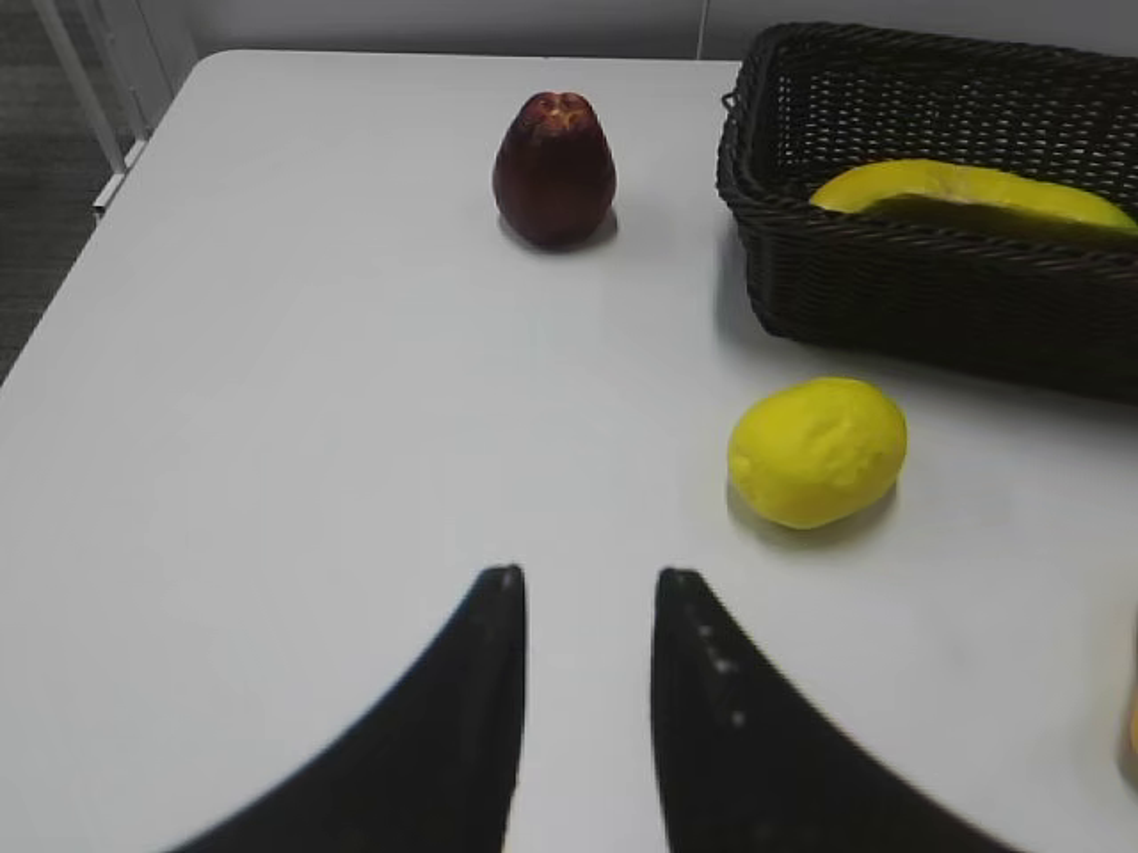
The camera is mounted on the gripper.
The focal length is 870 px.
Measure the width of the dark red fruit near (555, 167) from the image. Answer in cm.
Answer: Approximately 6.7 centimetres.
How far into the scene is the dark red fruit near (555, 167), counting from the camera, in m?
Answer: 0.466 metres or so.
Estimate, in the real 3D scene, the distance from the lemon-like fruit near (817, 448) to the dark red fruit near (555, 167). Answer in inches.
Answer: Just about 8.4 inches.
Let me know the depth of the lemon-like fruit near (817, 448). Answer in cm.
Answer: 34.4 centimetres.
